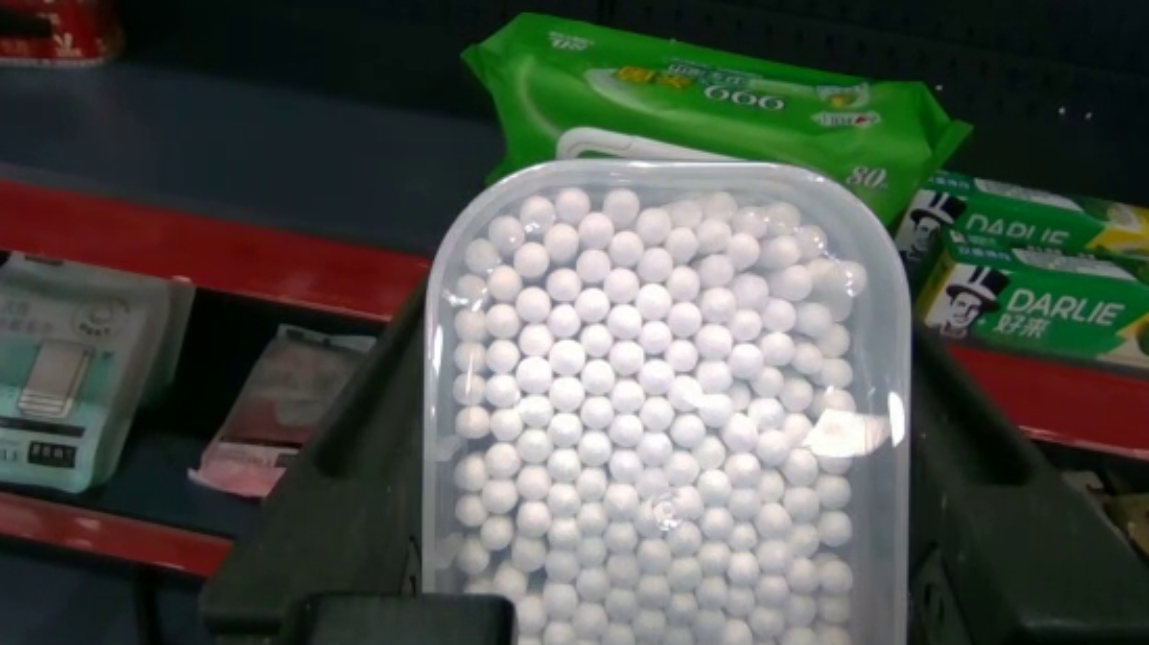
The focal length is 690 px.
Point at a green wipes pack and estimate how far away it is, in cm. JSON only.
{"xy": [604, 92], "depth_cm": 28.5}
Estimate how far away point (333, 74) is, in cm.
49.4
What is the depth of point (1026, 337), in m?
0.35
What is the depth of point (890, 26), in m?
0.54
